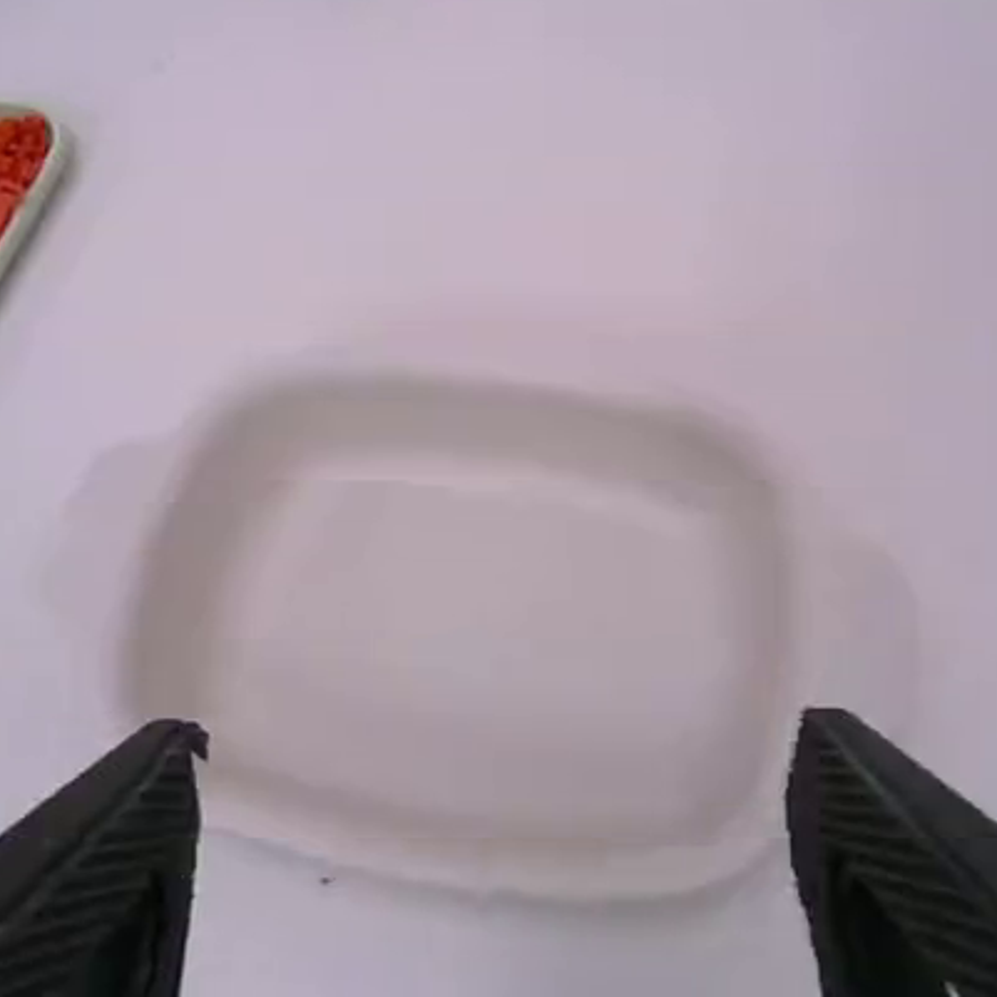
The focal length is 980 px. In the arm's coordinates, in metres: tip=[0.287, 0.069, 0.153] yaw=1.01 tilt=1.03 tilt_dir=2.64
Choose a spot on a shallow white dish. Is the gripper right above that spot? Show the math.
Shallow white dish: at (468, 622)
Going straight down, the gripper lands at: (573, 935)
Gap right in the image ≈ -0.029 m
Gap up in the image ≈ 0.086 m
Image right, in the arm's axes = (cos(yaw), sin(yaw)) = (cos(1.01), sin(1.01)) = (0.532, 0.847)
Image up, in the arm's axes = (-sin(yaw), cos(yaw)) = (-0.847, 0.532)
Move = gap right · image right + gap up · image up = -0.029 · (0.532, 0.847) + 0.086 · (-0.847, 0.532) = (-0.088, 0.021) m
Target = tip + move = (0.287, 0.069) + (-0.088, 0.021) = (0.199, 0.090) m
Length of the move = √((-0.088)² + 0.021²) = 0.090 m
Lined up (within 0.02 m)? 0.090 ≥ 0.02, so no
